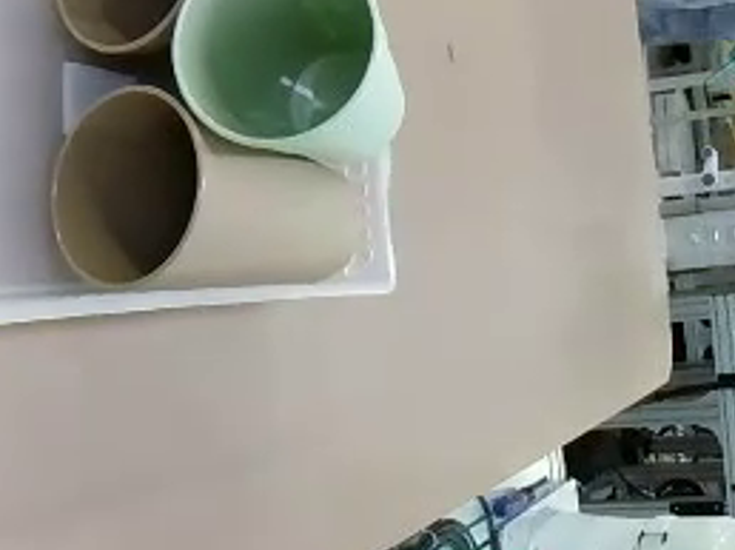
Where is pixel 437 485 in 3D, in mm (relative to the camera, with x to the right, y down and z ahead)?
(48, 149, 722)

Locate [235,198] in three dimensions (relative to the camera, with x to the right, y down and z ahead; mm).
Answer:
(-56, -32, 430)

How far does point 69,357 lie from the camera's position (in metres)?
0.458

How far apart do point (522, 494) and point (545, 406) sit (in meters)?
0.325

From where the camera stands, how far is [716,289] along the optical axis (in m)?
2.871

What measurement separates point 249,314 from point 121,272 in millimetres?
128

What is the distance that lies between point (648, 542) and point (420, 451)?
51.5cm

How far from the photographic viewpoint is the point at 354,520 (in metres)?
0.630

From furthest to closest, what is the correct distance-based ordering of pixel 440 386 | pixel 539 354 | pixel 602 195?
pixel 602 195, pixel 539 354, pixel 440 386

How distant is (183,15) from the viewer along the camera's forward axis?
40.7 centimetres

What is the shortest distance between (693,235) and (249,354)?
2571mm

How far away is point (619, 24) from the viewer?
3.860 feet

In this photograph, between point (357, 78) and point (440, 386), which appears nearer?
point (357, 78)

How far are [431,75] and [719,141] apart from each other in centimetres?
242.7

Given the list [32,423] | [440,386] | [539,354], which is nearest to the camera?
[32,423]

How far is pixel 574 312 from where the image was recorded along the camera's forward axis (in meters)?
0.968

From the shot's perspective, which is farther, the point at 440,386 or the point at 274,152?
the point at 440,386

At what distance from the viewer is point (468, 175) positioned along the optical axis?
2.660 feet

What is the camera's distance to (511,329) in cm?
85.0

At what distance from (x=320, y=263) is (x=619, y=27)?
0.789 m

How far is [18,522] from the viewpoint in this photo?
1.374ft

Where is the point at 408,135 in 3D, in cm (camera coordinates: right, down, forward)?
(2.8, -9.9, 73.3)

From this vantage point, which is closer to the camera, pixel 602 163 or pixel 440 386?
pixel 440 386
